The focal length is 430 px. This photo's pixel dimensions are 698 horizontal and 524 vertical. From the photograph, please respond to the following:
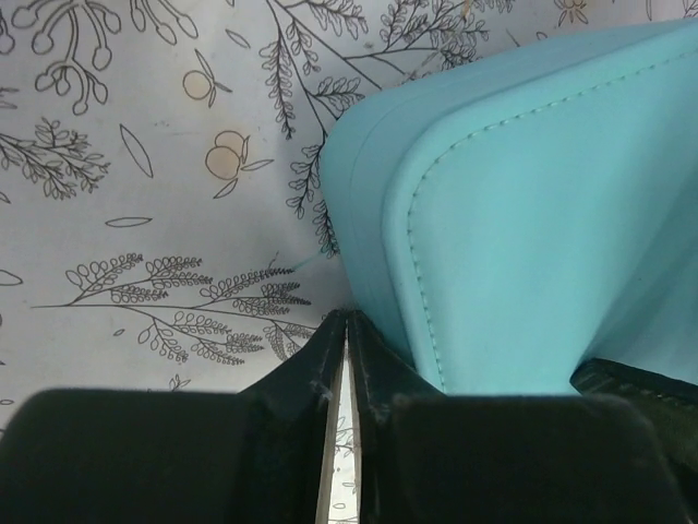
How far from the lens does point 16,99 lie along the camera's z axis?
9.4cm

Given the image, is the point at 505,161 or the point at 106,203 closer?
the point at 505,161

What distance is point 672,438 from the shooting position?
0.359 feet

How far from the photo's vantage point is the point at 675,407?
10.3 cm

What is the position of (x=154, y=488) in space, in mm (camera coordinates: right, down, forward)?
(-14, 16, 31)

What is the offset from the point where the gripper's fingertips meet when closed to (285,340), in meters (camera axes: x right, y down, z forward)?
(-0.019, 0.006, -0.004)

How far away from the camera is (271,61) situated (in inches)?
4.44

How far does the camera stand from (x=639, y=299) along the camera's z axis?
0.120m

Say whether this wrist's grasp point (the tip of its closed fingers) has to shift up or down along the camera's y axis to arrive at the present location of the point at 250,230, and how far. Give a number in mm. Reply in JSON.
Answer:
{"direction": "up", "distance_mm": 30}

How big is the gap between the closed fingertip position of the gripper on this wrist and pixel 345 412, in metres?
0.041

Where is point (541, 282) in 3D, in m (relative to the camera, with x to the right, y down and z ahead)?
(0.047, 0.003, 0.104)

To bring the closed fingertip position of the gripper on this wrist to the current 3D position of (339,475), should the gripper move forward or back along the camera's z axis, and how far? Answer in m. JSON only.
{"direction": "forward", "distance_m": 0.028}

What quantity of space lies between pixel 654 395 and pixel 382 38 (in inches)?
4.78

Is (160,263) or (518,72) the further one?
(160,263)

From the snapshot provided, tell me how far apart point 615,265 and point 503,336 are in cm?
3.7

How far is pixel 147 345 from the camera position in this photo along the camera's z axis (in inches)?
4.96

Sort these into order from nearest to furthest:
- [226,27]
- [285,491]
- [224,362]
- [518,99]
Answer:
[285,491]
[518,99]
[226,27]
[224,362]

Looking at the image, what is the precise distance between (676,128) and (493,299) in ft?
0.196

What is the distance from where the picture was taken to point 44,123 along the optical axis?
0.320ft

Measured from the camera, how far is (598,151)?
0.094 m

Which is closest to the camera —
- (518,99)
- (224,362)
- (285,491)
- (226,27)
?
(285,491)

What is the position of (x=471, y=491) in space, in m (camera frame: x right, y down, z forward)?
(0.009, 0.016, 0.031)

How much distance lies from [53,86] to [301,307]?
0.291 feet

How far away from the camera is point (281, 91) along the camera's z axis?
0.116m

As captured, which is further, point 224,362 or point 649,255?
point 224,362

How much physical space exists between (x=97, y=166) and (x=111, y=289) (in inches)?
1.32
